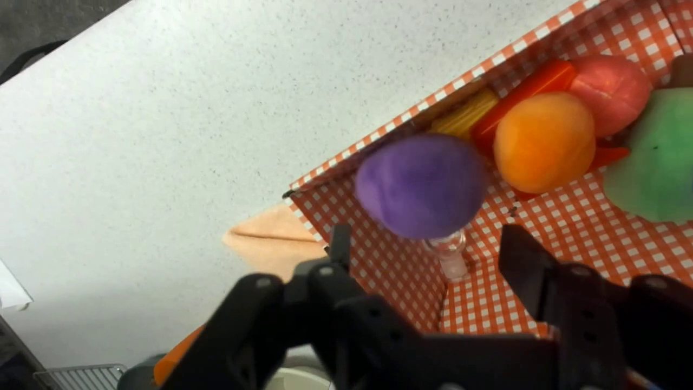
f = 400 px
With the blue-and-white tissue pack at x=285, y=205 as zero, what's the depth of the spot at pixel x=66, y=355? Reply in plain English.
This photo doesn't show any blue-and-white tissue pack.

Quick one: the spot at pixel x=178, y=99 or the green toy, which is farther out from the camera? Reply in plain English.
Probably the spot at pixel x=178, y=99.

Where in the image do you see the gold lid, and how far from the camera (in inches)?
I can't answer that: there isn't a gold lid in the photo.

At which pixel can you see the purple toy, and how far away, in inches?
x=422, y=183, 9.0 inches

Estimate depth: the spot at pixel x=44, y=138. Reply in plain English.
I'd say 17.6 inches.

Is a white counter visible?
yes

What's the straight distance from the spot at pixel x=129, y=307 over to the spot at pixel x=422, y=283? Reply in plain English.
My estimate is 16.9 inches.

